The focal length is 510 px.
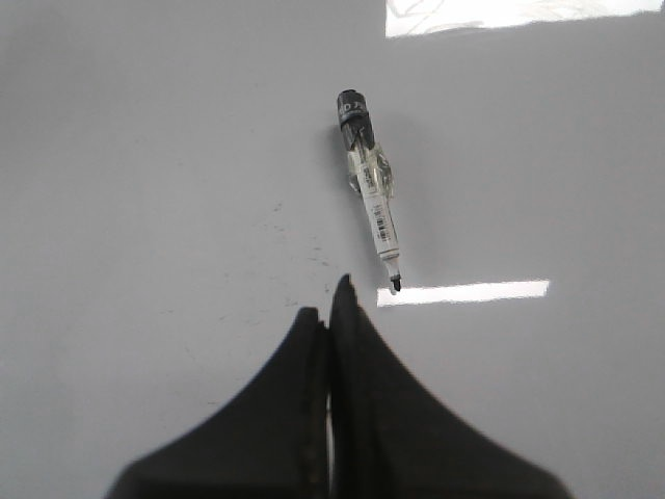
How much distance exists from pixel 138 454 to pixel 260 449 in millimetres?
309

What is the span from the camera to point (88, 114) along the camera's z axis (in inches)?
14.51

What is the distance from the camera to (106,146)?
1.193 feet

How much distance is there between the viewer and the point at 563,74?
36.7 cm

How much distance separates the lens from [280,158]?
0.360 m

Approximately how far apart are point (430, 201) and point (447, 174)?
0.023 metres

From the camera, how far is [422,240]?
34.5 centimetres

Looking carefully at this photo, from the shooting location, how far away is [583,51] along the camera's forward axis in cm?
37.1

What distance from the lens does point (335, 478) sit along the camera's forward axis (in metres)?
0.095

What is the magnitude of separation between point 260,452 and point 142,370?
0.303 m

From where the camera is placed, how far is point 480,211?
0.349 m

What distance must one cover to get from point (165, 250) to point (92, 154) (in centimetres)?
8.8

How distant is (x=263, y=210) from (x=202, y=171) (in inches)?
2.06

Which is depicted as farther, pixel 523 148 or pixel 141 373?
pixel 523 148

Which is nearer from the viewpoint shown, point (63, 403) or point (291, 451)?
point (291, 451)

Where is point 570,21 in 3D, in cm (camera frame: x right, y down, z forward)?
(17.4, -15.0, 37.6)

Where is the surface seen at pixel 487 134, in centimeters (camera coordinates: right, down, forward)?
(10.9, -6.5, 36.0)

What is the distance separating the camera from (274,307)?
1.112 ft

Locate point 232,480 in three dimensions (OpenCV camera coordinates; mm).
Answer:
(-10, 26, 52)

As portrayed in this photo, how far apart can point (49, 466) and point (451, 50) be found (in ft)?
1.273

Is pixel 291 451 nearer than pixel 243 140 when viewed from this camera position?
Yes
